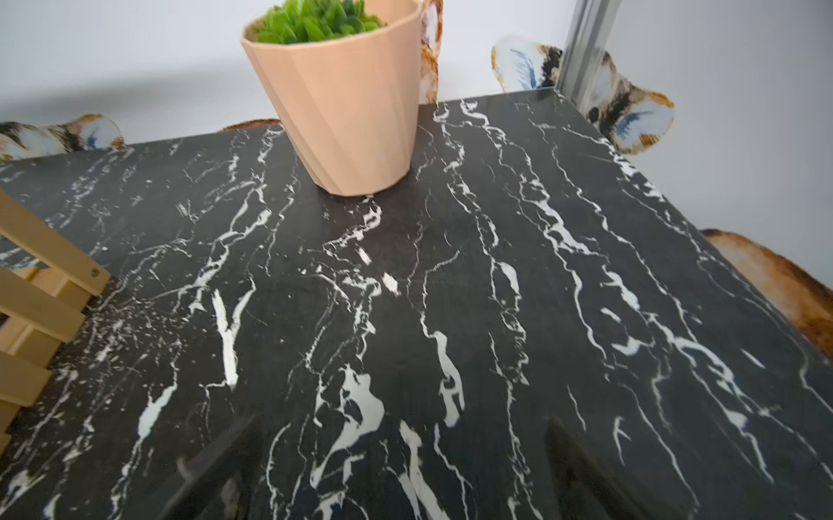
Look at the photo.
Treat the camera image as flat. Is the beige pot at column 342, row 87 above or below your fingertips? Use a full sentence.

In the camera image, the beige pot at column 342, row 87 is above the fingertips.

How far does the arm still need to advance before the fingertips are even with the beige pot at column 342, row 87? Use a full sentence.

The axial distance from the jaws to the beige pot at column 342, row 87 is 6 in.

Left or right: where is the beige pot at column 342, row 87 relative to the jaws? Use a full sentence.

With the gripper as reference, the beige pot at column 342, row 87 sits to the left.

